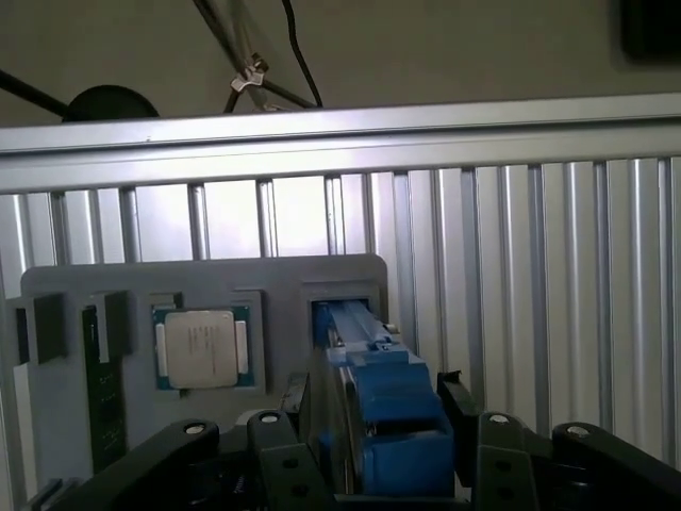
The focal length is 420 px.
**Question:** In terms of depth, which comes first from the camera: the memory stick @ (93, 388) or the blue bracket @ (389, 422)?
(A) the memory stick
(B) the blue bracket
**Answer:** (B)

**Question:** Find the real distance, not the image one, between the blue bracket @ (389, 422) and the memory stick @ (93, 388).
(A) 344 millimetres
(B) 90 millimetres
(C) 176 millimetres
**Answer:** (C)

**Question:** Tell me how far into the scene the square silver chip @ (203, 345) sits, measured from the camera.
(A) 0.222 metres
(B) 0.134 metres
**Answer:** (A)

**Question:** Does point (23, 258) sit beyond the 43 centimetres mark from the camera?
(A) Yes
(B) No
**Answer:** (B)

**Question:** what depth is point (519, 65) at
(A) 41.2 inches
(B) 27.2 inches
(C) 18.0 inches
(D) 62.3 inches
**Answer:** (A)

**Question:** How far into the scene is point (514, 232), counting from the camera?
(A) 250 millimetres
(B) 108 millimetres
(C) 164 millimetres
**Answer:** (A)

